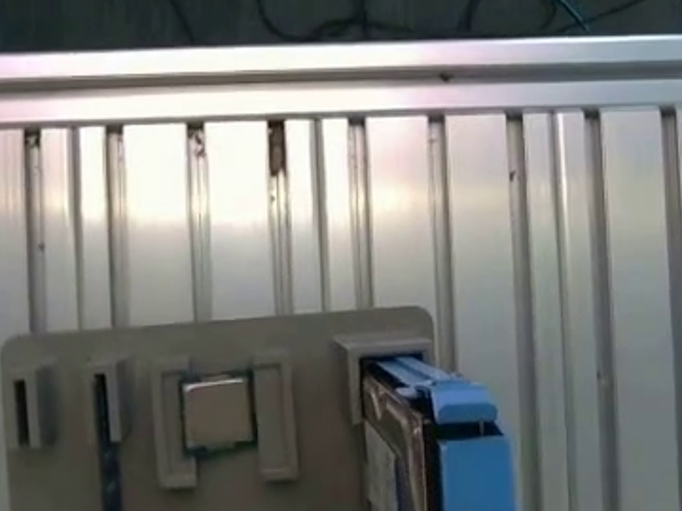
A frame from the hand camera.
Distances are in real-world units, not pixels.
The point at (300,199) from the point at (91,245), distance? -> ~104 mm
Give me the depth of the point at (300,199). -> ~371 mm
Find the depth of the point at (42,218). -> ~359 mm
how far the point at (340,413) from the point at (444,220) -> ~110 mm
